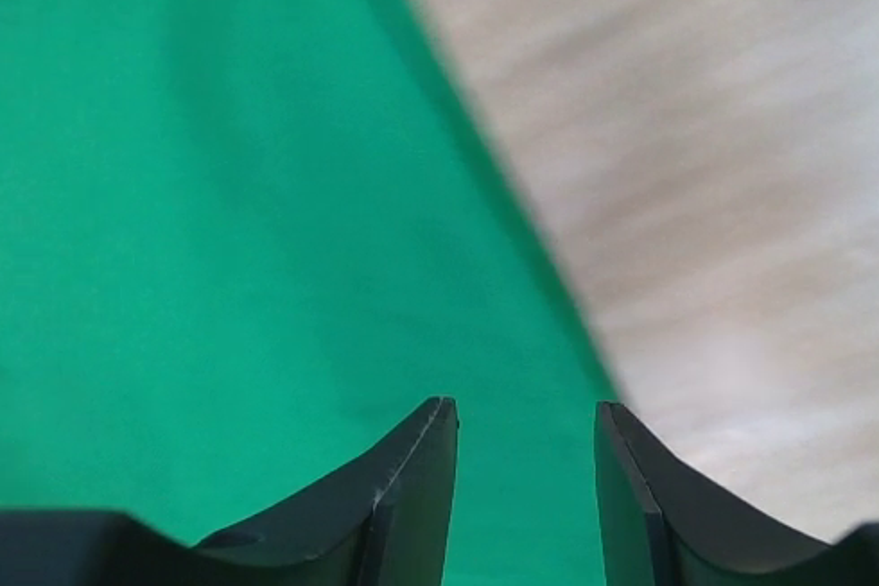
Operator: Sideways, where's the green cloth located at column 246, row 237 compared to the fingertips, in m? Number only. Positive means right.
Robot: -0.096
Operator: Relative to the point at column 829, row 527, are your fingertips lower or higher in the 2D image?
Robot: higher
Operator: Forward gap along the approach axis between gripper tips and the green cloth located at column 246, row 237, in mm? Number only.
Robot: 95
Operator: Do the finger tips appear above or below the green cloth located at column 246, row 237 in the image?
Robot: below
